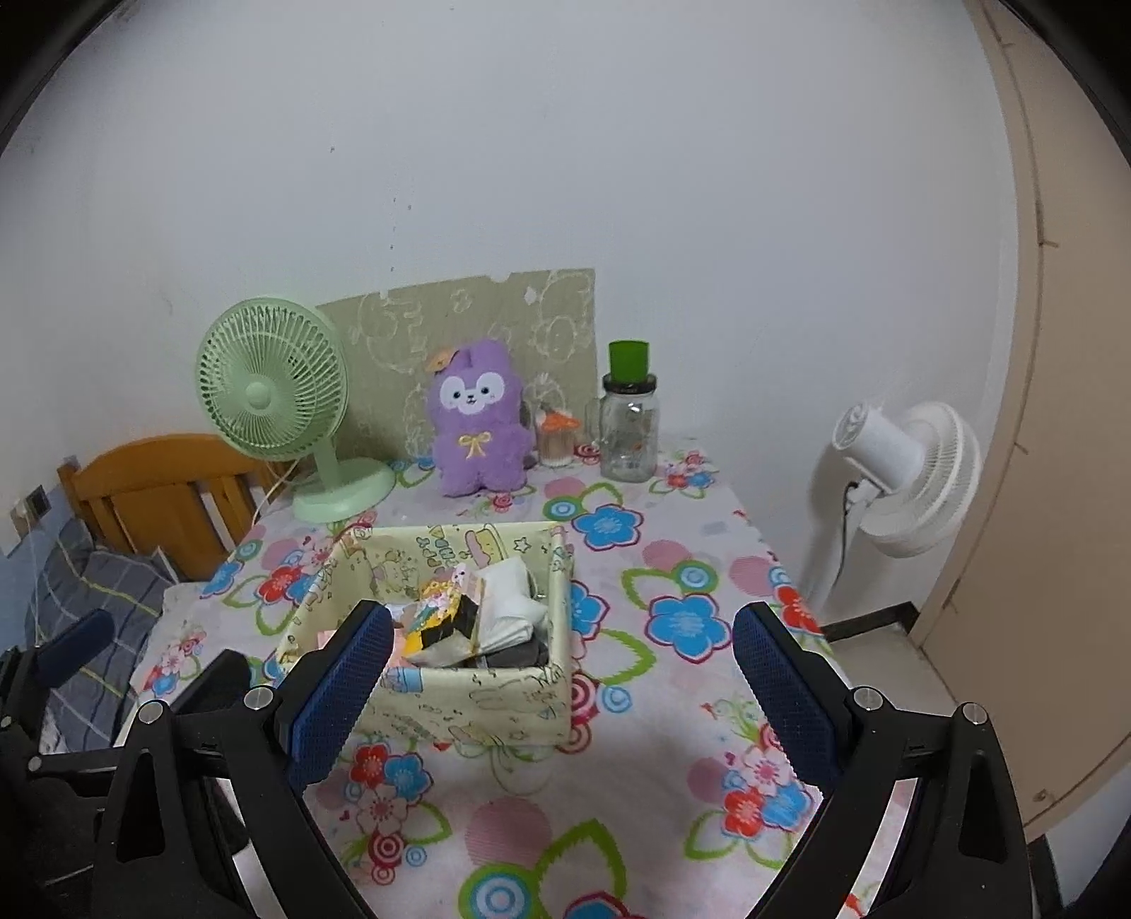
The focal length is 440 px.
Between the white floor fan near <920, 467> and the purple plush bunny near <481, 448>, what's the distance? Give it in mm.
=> 710 mm.
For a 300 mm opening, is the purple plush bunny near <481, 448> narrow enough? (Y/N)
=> Y.
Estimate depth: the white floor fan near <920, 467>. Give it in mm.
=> 547 mm.
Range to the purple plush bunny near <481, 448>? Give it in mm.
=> 576 mm.
